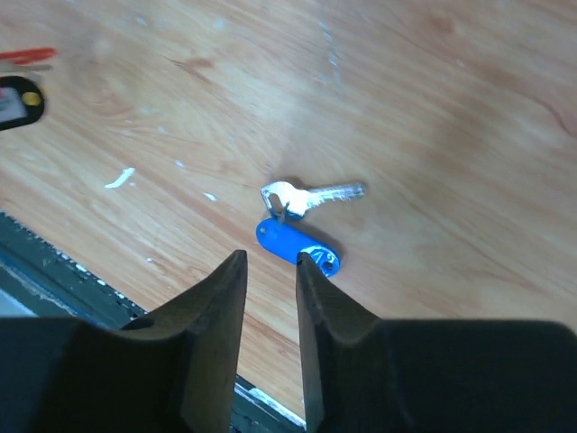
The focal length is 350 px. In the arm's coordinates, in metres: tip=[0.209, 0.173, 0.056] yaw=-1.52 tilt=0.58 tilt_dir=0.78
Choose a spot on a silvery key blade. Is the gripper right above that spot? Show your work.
Silvery key blade: at (297, 200)
Spot straight below the gripper: (305, 219)
Offset right in the image ≈ -0.004 m
Offset up in the image ≈ 0.010 m
Image right, in the arm's axes = (cos(yaw), sin(yaw)) = (cos(-1.52), sin(-1.52)) = (0.051, -0.999)
Image up, in the arm's axes = (-sin(yaw), cos(yaw)) = (0.999, 0.051)
Move = offset right · image right + offset up · image up = -0.004 · (0.051, -0.999) + 0.010 · (0.999, 0.051) = (0.010, 0.005) m
Target = tip + move = (0.209, 0.173) + (0.010, 0.005) = (0.219, 0.178) m
Distance to move = √(0.010² + 0.005²) = 0.011 m
Lined up (within 0.02 m)? 0.011 < 0.02, so yes
